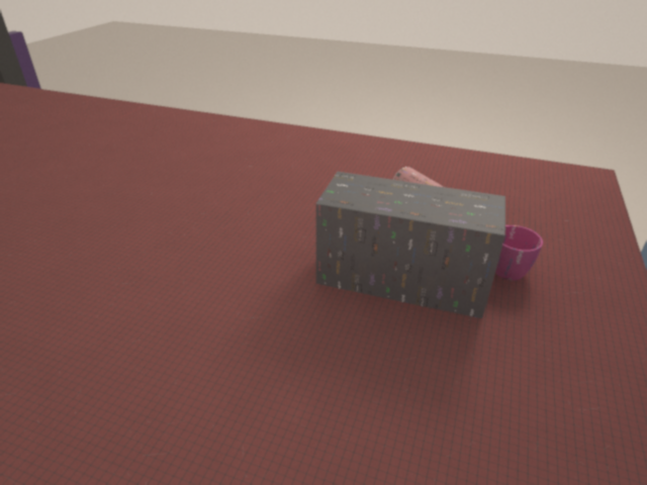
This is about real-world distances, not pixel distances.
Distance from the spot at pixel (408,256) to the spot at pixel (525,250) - 21.2 cm
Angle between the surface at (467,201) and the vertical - 90 deg
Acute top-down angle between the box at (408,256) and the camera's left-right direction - 18 deg
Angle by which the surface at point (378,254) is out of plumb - 0 deg
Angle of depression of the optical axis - 35 deg
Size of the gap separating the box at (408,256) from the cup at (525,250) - 0.6 cm
